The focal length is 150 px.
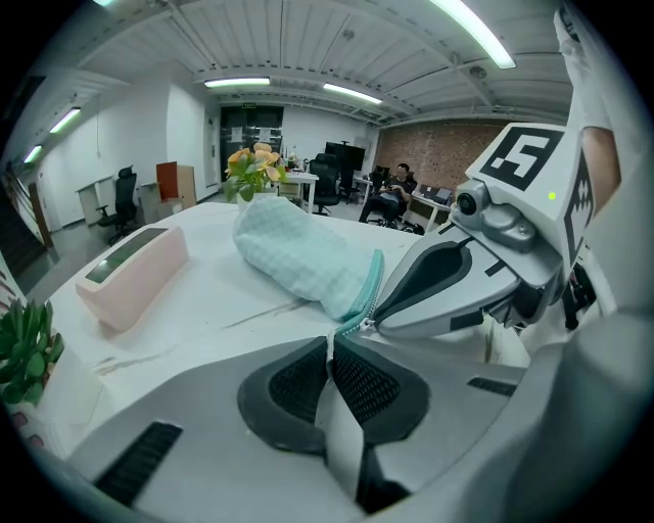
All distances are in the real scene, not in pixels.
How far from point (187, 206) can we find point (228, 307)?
3.36m

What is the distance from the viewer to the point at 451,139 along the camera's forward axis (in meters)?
1.97

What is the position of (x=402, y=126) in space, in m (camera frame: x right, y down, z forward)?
(1.947, -3.542, 3.043)

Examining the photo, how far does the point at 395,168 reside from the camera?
3.47m

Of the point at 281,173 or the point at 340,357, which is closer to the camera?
the point at 340,357

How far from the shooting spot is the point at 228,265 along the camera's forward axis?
17.3cm

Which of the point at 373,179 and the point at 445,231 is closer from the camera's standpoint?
the point at 445,231

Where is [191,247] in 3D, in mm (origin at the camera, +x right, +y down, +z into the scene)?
(-209, -20, 192)

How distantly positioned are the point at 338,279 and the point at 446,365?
124 mm

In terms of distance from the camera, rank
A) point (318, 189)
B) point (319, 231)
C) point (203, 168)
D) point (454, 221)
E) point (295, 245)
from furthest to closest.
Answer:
point (203, 168) > point (318, 189) > point (319, 231) > point (295, 245) > point (454, 221)

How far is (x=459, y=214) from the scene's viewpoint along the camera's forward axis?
102 millimetres

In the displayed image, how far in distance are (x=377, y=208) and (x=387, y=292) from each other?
2.65 metres

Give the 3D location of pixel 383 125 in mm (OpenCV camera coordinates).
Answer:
(1626, -3961, 3482)

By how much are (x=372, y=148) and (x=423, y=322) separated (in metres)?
5.44

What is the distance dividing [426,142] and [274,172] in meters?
3.97

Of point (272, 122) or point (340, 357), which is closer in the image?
point (340, 357)

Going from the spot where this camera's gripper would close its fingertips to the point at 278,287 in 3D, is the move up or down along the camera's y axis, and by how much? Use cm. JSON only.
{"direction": "up", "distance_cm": 2.6}

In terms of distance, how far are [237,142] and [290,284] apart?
5316 millimetres

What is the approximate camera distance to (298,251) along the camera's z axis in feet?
0.54

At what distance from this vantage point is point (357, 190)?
167.97 inches

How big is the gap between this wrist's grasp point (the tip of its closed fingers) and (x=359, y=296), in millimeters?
41

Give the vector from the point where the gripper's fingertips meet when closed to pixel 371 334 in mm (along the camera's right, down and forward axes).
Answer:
(31, 12, 17)

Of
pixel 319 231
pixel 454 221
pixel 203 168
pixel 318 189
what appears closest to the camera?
pixel 454 221

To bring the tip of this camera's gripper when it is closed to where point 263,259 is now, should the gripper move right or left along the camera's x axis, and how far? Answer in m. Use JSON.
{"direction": "left", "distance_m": 0.071}

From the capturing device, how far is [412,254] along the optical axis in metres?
0.14

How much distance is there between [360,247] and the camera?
257mm

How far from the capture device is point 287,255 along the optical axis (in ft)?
0.48
